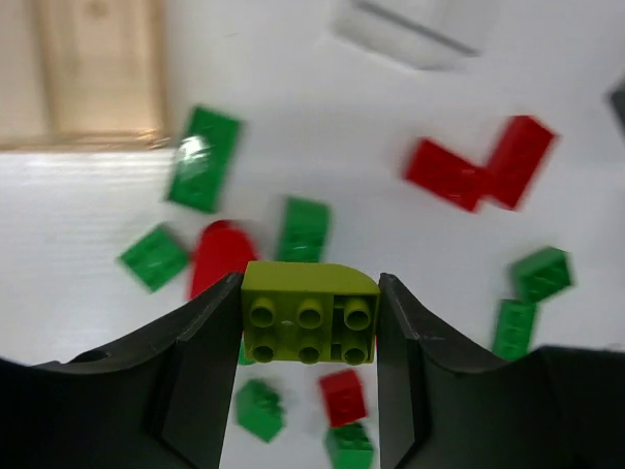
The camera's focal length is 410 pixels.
Tell me which of the spot at pixel 39,51 and the spot at pixel 173,342 sits nearer to the lens. Return JSON. Answer: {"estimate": "spot at pixel 173,342"}
Tell me which of the spot at pixel 480,84 and the spot at pixel 98,39 sits nearer to the lens. Return JSON. Answer: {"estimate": "spot at pixel 98,39"}
Report the depth value at the spot at pixel 165,172. Use millimetres. Return JSON. Answer: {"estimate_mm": 261}
Measure how far the spot at pixel 68,3 and the spot at pixel 98,39 are from each other. Use millimetres. Return JSON. Answer: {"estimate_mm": 23}
Estimate the distance from the camera to the spot at pixel 68,3. Use millimetres. Return JSON. Answer: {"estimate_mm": 231}
Can you tell how far the spot at pixel 251,247 is from the camera? Use millimetres. Return JSON. Answer: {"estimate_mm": 252}
